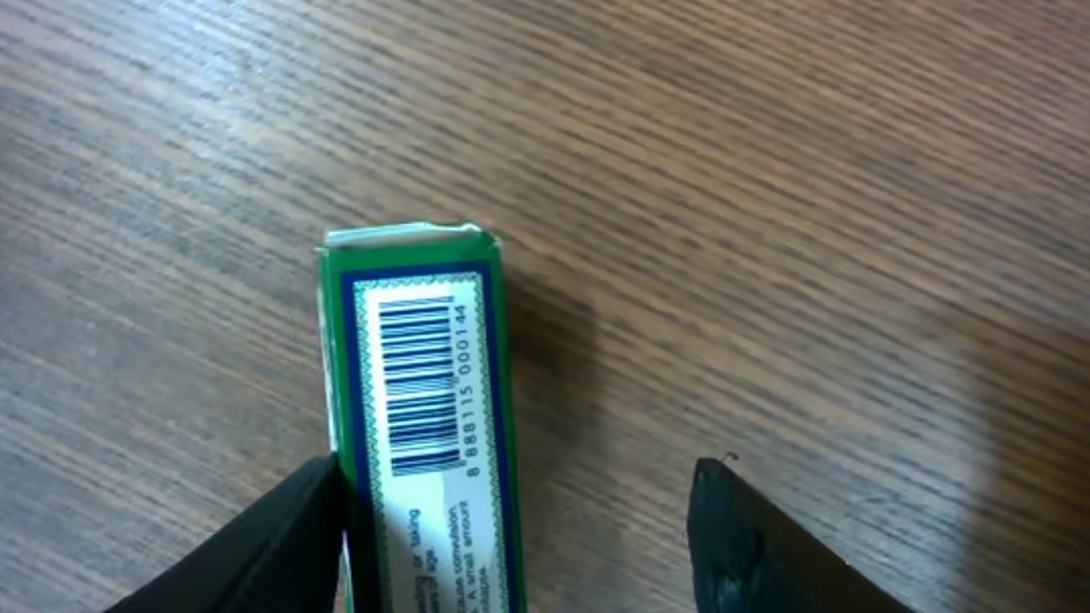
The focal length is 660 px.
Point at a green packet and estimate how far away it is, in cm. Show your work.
Location: (412, 277)
Edge pixels: (331, 426), (510, 414)
Size in pixels = sqrt((510 - 331)**2 + (426 - 414)**2) = 179 px
True size ~ 2.4 cm
Distance from the camera = focal length * true size / size in pixels = 660 * 2.4 / 179 = 8.8 cm
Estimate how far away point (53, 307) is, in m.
0.130
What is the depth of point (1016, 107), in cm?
12.0
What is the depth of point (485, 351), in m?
0.088
